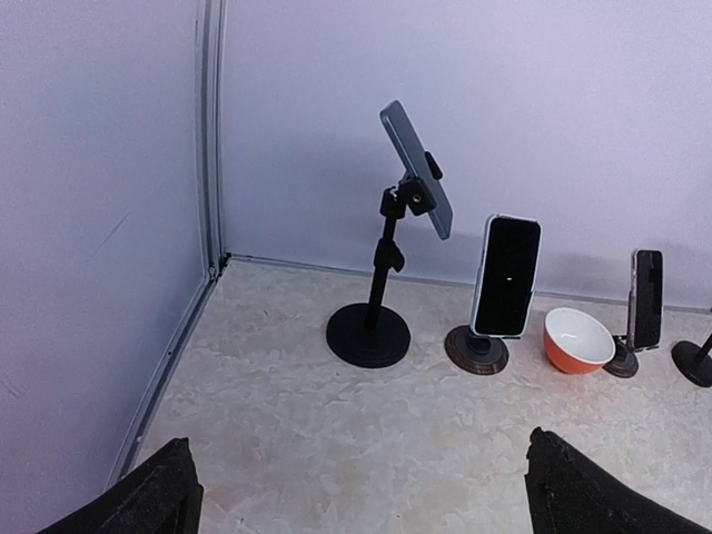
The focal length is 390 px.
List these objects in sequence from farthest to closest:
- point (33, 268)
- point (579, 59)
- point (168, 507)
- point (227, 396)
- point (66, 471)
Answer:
1. point (579, 59)
2. point (227, 396)
3. point (66, 471)
4. point (33, 268)
5. point (168, 507)

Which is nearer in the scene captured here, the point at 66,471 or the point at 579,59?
the point at 66,471

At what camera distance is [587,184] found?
1.875 ft

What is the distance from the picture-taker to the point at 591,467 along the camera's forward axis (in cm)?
6.8

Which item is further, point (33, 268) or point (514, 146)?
point (514, 146)

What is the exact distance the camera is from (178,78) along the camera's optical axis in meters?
0.417

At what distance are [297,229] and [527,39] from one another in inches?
18.35

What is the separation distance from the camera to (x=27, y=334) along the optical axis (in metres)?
0.222

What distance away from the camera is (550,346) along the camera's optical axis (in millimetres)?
484

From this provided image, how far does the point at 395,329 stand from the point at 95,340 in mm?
367

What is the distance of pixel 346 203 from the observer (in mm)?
610

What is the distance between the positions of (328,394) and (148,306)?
243 millimetres

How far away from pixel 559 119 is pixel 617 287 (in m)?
0.390

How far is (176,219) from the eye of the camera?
0.488 m

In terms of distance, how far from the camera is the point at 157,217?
0.435 meters

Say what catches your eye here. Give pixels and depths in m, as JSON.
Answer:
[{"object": "tilted phone", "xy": [417, 169], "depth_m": 0.371}]

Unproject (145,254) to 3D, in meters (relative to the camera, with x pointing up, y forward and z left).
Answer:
(0.016, 0.414, 0.248)

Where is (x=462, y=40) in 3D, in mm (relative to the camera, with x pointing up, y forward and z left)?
(312, 465, -144)
